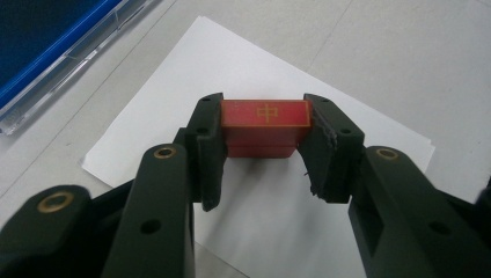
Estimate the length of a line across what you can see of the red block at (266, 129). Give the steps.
Actual size ≈ 2.8 cm
Edge pixels: (224, 129), (308, 129)
Size in pixels = 308 - 224 = 84 px
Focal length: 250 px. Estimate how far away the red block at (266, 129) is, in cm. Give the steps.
Depth = focal length × actual size / size in pixels = 250 × 2.8 / 84 = 8.3 cm
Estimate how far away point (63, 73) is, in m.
0.133
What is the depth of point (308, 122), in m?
0.082
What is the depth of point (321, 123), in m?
0.079
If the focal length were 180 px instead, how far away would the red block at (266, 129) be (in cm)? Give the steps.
Depth = focal length × actual size / size in pixels = 180 × 2.8 / 84 = 6.0 cm
